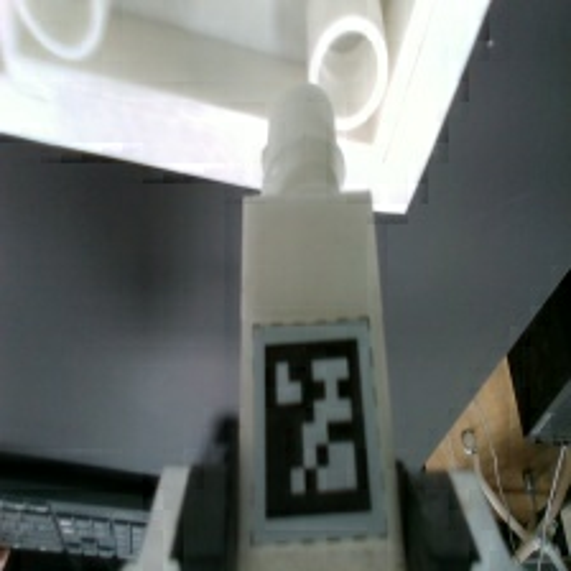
lens-to-point at (174, 133) distance	18.2 centimetres
foreground pick, the point at (31, 29) vs the point at (217, 57)	The point at (31, 29)
the point at (136, 518) ↔ the point at (31, 29) distance	37.8 centimetres
the point at (528, 131) observed depth	22.6 centimetres
nearest to cam (the point at (462, 31)|the point at (136, 518))	The point at (462, 31)
measured distance the point at (174, 133) to the point at (528, 131)	19.1 centimetres
distance from camera to the point at (460, 240)	27.0 centimetres
